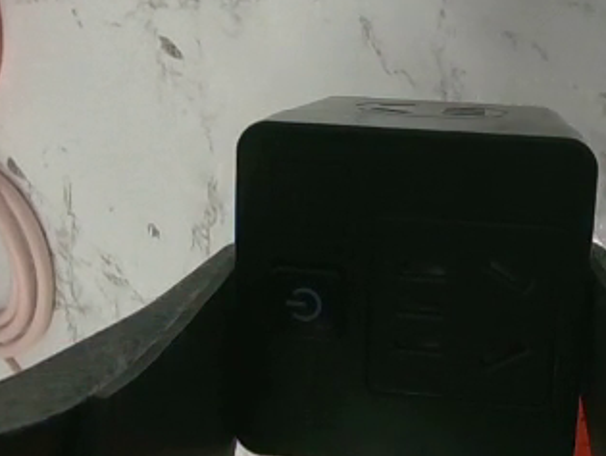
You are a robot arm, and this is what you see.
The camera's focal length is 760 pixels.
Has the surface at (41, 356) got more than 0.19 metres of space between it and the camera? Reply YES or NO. YES
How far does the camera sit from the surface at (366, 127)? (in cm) 12.0 centimetres
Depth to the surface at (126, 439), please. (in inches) 3.4 inches
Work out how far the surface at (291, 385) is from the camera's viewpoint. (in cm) 13.0 centimetres
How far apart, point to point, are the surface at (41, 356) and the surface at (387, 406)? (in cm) 32.6 centimetres
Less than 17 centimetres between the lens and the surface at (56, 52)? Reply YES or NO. NO
